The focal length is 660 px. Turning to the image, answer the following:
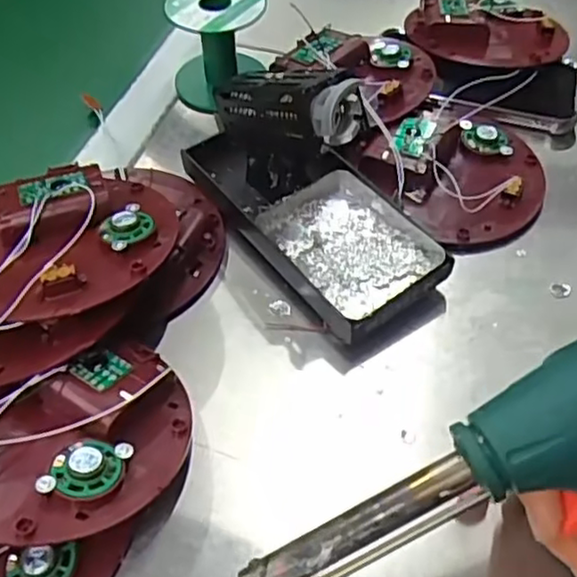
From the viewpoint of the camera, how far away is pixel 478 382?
344mm

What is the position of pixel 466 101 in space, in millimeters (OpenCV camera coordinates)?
(123, -129, 454)

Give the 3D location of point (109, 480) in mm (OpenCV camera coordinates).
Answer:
(-74, 80, 281)

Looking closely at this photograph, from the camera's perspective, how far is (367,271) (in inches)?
14.59

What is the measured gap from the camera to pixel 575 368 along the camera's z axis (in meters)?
0.218

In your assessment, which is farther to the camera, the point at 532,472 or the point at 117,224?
the point at 117,224

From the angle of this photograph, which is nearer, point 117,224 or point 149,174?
point 117,224

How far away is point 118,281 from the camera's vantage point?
32.1 cm

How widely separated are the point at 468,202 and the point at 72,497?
0.875ft

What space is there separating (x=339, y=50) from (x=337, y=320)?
0.222 meters

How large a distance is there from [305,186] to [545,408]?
22.8 cm

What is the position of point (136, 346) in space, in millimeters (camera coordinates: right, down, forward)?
(-74, 28, 327)

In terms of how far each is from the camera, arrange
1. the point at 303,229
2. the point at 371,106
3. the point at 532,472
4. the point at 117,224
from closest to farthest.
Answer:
the point at 532,472, the point at 117,224, the point at 303,229, the point at 371,106

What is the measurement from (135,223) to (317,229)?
0.108 m

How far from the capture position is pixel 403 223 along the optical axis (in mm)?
382

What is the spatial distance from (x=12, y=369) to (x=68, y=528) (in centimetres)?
8.0

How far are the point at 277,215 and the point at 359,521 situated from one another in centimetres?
21.3

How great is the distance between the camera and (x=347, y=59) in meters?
0.460

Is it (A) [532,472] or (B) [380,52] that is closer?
(A) [532,472]

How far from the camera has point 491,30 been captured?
489 millimetres

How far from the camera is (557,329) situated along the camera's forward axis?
14.31 inches

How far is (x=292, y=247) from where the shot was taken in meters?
0.380

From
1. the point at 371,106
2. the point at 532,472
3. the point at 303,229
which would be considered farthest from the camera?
the point at 371,106
